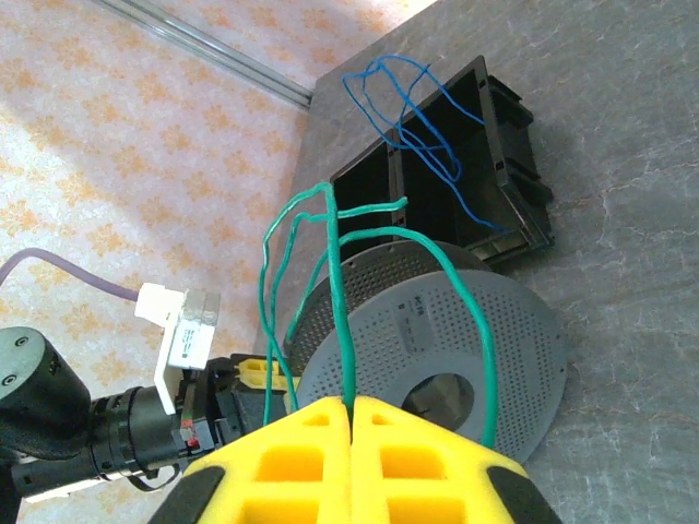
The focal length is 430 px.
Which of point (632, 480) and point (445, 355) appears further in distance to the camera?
point (632, 480)

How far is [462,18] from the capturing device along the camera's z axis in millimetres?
548

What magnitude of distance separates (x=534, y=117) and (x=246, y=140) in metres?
0.614

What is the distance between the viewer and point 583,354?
1.073 feet

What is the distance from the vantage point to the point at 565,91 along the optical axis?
39.7 cm

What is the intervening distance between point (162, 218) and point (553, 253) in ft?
2.198

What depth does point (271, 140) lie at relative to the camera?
906 millimetres

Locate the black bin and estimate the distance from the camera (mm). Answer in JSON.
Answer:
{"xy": [517, 164], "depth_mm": 343}

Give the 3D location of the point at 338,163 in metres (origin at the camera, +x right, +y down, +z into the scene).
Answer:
(-0.027, -0.160, 0.716)

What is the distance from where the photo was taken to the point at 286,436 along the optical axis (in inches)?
2.89

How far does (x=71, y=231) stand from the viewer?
2.293 ft

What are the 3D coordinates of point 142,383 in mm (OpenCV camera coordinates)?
(-380, 225, 761)

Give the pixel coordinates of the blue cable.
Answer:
[419, 142]

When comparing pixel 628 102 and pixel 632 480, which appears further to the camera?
pixel 628 102

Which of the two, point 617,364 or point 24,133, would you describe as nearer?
point 617,364

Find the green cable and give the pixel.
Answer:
(487, 347)

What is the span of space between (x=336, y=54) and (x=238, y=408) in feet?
2.232

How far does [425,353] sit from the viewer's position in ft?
0.793

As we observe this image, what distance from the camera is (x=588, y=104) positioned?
37.6 centimetres

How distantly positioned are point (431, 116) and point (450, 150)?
4.4 cm
